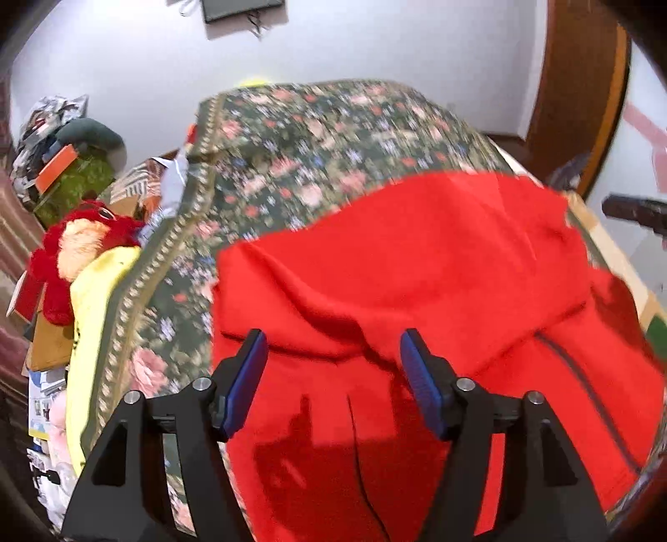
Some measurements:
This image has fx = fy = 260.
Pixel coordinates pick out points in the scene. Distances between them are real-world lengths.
### The point at (392, 173) to the point at (259, 227), how far?
21.6cm

### Where in the image can you see the floral green bedspread?
(317, 138)

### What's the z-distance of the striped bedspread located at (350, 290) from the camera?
Not in view

### Can you see the soft red fleece garment?
Yes

